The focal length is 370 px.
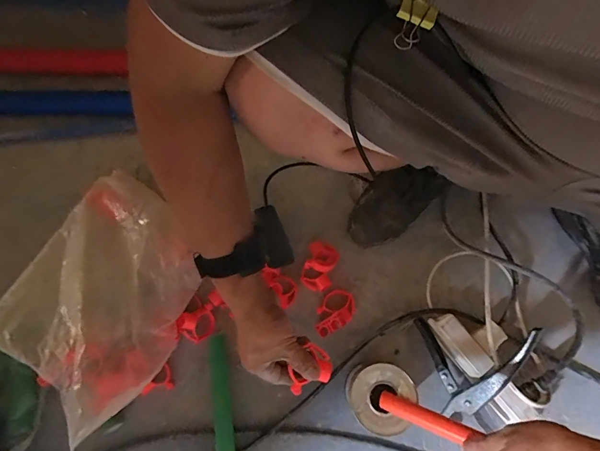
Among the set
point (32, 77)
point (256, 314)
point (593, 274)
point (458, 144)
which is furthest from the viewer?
point (32, 77)

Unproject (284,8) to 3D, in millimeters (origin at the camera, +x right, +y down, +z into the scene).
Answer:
(-10, -134, 228)

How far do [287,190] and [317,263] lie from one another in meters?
0.136

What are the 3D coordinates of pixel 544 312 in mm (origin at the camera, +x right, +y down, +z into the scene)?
(382, 136, 576)

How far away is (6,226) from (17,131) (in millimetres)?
181

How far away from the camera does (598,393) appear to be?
1.752ft

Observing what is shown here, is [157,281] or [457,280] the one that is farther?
[457,280]

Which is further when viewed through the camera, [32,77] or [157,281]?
[32,77]

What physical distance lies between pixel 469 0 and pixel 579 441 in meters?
0.327

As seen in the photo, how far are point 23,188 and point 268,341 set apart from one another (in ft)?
1.908

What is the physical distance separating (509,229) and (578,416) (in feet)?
0.938

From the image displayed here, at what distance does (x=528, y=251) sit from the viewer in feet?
2.000

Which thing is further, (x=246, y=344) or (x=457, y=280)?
(x=457, y=280)

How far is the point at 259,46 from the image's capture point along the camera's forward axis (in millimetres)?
248

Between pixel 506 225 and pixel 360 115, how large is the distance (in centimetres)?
47.0

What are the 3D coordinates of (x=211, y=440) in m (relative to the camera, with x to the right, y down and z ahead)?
(-0.128, 0.311, 0.533)

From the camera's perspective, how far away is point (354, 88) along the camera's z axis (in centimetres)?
25.8

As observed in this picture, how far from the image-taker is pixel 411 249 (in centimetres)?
61.0

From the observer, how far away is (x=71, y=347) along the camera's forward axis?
1.661ft

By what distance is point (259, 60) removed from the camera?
25.1 cm

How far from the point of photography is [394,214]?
1.892 feet

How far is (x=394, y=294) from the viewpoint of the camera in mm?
588

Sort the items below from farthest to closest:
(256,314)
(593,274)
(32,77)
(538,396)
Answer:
1. (32,77)
2. (593,274)
3. (538,396)
4. (256,314)
